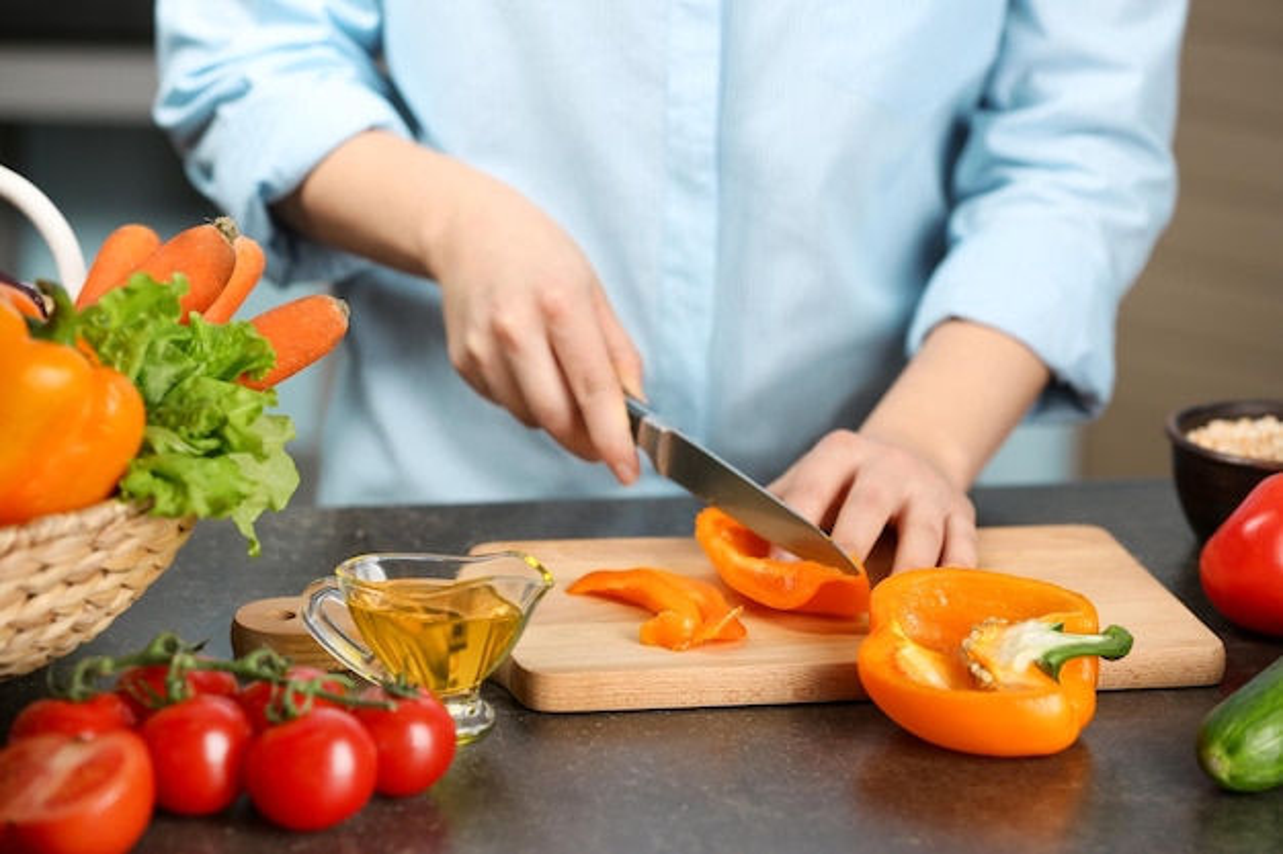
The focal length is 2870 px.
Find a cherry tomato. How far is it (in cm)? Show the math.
Location: (312, 771)
Edge pixels: (251, 795), (374, 744)
Apparent size = √((374 − 251)² + (795 − 744)²) = 133 px
Actual size ≈ 4.3 cm
Distance = focal length × actual size / apparent size = 2870 × 4.3 / 133 = 92.8 cm
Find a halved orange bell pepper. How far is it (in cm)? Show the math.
Location: (984, 660)
Edge pixels: (863, 642), (1095, 676)
Apparent size = √((1095 − 863)² + (676 − 642)²) = 234 px
Actual size ≈ 8.4 cm
Distance = focal length × actual size / apparent size = 2870 × 8.4 / 234 = 103.0 cm
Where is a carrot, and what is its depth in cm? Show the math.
Location: (300, 334)
Edge pixels: (244, 383), (341, 300)
Apparent size = √((341 − 244)² + (383 − 300)²) = 128 px
Actual size ≈ 4.7 cm
Distance = focal length × actual size / apparent size = 2870 × 4.7 / 128 = 105.4 cm
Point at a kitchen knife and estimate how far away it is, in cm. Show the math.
Location: (730, 490)
Edge pixels: (628, 414), (857, 574)
Apparent size = √((857 − 628)² + (574 − 414)²) = 279 px
Actual size ≈ 11.3 cm
Distance = focal length × actual size / apparent size = 2870 × 11.3 / 279 = 116.2 cm
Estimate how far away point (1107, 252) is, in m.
1.363
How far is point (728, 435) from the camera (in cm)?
141.2
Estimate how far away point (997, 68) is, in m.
1.405
